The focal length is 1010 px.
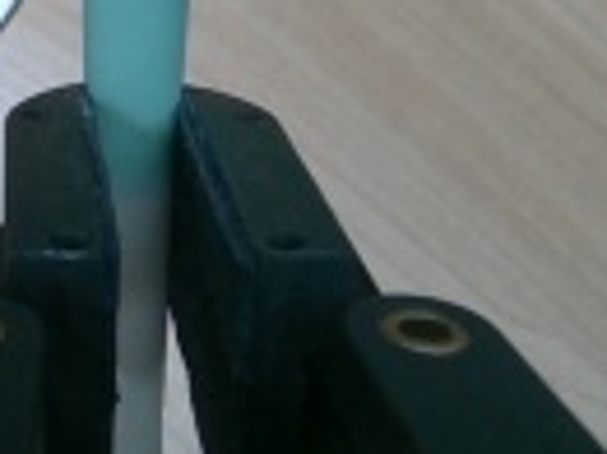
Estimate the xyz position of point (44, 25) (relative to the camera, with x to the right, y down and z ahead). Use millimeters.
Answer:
(-71, -55, 269)

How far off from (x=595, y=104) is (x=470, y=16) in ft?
0.132

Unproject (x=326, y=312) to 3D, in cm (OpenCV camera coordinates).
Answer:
(0.1, 0.6, 8.0)

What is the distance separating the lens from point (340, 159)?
10.95 inches

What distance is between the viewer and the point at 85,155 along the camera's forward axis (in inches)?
3.47

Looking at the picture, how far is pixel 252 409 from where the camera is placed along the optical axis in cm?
8.2

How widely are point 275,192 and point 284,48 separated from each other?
0.203m

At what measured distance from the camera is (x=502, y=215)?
284 mm

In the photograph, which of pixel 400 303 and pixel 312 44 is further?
pixel 312 44

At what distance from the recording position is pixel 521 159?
290 mm

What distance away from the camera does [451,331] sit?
7.6cm

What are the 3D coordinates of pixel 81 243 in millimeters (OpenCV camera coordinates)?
(-17, 1, 76)

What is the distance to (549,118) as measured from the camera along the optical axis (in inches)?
11.63

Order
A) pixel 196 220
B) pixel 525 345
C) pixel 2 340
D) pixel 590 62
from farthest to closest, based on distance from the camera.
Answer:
pixel 590 62, pixel 525 345, pixel 196 220, pixel 2 340

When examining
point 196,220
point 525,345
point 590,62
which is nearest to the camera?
point 196,220

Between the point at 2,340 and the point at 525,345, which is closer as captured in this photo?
the point at 2,340

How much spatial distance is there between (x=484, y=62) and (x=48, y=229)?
23.4cm

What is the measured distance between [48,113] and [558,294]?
20.7cm

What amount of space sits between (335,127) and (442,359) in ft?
0.693

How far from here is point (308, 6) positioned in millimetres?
289

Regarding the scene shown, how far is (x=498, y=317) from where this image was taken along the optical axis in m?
0.276
